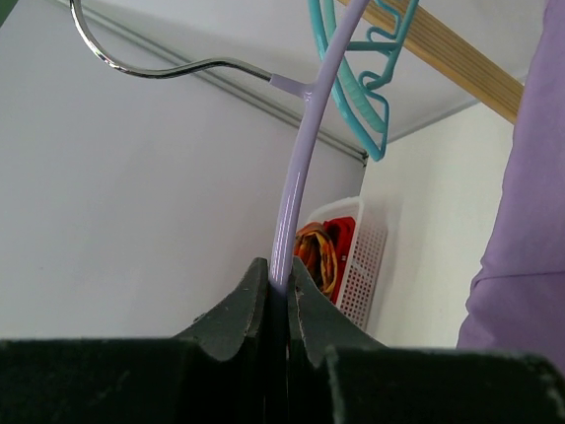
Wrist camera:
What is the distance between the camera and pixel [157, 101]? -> I'd estimate 37.0 in.
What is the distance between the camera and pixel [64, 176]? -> I'd estimate 33.1 in.
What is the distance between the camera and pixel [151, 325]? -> I'd estimate 34.5 in.
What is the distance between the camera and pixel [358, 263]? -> I'd estimate 31.9 in.
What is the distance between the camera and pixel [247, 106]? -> I'd estimate 40.8 in.
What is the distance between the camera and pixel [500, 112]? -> I'd estimate 20.1 in.
